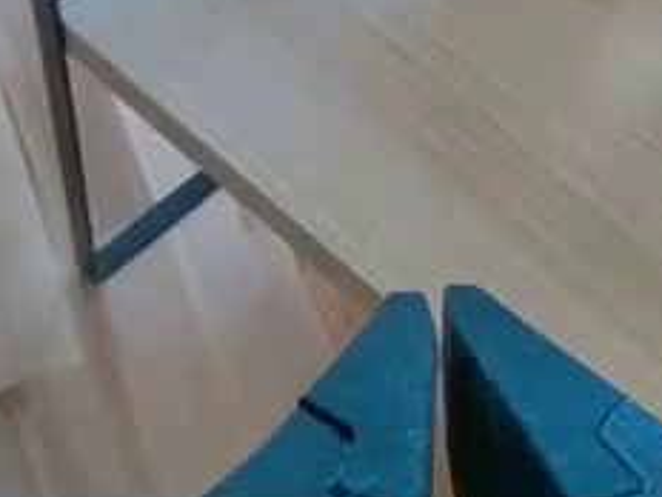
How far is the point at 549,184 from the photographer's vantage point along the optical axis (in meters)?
0.23

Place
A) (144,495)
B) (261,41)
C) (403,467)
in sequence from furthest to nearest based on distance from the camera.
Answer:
1. (144,495)
2. (261,41)
3. (403,467)

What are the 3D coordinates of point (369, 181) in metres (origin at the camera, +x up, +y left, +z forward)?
(0.017, -0.010, 0.226)

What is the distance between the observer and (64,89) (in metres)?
0.26

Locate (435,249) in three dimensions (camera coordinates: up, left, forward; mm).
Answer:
(0, -25, 219)

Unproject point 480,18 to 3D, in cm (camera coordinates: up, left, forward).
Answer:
(6.5, -4.2, 25.6)

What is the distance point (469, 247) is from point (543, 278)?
19 millimetres

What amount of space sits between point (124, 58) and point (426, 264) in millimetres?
92

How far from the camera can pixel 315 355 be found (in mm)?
362

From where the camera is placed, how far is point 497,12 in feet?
0.85

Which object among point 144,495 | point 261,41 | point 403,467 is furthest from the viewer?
point 144,495

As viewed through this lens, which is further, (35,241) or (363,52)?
(35,241)

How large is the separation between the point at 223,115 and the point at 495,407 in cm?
16.3

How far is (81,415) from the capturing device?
1.112 ft

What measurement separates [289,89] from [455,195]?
0.165 ft

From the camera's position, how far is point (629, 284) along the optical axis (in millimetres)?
222

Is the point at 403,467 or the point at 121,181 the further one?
the point at 121,181

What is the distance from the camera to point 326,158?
0.746 ft

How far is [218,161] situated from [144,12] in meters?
0.05

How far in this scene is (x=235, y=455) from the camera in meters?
0.34

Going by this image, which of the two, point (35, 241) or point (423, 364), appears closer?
point (423, 364)

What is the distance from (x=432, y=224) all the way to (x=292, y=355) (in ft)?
0.50

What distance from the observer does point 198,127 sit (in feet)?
0.74
